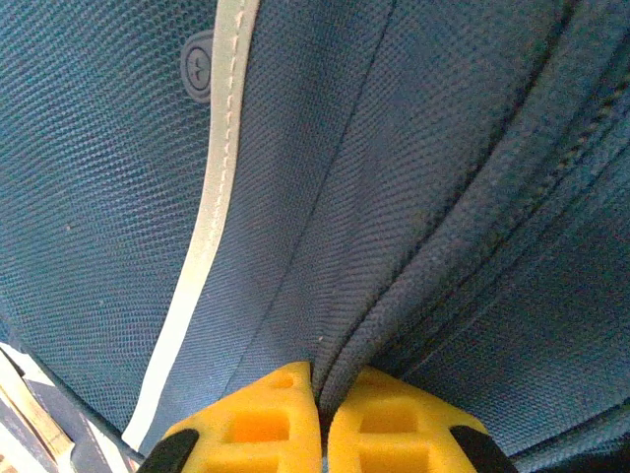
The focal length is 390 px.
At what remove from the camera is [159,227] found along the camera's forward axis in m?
0.105

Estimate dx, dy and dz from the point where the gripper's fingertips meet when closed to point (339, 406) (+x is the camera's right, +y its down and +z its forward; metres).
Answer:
(0.003, -0.004, -0.023)

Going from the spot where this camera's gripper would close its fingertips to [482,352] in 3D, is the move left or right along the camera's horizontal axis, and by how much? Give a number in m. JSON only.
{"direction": "right", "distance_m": 0.030}

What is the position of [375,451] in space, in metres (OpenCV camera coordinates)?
(0.009, 0.033, 0.058)

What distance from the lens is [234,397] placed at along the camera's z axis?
7.3 cm

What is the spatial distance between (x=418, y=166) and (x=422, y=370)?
42 mm

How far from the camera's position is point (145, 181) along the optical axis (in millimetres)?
100

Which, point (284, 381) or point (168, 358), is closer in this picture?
point (284, 381)

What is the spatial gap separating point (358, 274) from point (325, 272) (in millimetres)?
14

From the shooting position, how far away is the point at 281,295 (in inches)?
3.79

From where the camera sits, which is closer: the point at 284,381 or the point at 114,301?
the point at 284,381

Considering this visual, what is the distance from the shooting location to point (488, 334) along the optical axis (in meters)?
0.070

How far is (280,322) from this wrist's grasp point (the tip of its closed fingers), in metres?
0.018

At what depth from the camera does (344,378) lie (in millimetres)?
72

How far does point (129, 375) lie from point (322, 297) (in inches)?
3.80

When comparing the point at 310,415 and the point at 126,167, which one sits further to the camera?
the point at 126,167

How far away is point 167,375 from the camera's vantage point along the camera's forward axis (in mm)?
132

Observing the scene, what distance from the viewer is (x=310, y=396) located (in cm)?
7.4

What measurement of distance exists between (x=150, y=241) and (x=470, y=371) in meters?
0.087

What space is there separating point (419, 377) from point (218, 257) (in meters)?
0.059

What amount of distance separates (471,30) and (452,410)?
0.061 metres

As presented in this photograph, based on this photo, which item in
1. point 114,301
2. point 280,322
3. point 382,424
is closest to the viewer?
point 382,424

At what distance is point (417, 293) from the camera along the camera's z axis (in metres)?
0.063

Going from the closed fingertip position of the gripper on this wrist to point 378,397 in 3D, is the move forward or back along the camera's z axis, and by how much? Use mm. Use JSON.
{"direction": "back", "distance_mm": 21}

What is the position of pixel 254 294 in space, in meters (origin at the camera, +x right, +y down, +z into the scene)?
(-0.017, 0.015, 0.102)

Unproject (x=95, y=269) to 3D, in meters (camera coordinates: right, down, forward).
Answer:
(-0.071, 0.011, 0.122)

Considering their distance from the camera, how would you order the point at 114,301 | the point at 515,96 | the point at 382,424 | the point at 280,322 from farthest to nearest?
1. the point at 114,301
2. the point at 280,322
3. the point at 382,424
4. the point at 515,96
